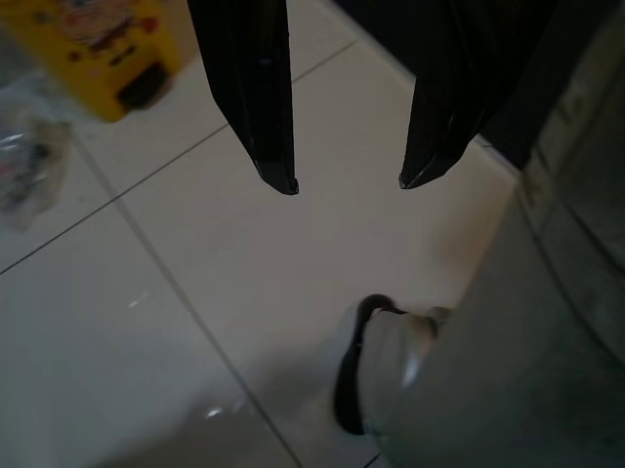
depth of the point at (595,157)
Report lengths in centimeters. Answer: Looks like 8.1 cm.
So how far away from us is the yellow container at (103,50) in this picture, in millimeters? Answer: That's 537 mm.
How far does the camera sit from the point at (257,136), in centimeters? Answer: Looks like 8.0 cm.
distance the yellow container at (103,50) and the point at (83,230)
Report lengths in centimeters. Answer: 27.4 cm
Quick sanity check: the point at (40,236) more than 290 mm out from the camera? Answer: Yes.
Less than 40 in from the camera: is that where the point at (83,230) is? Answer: Yes.
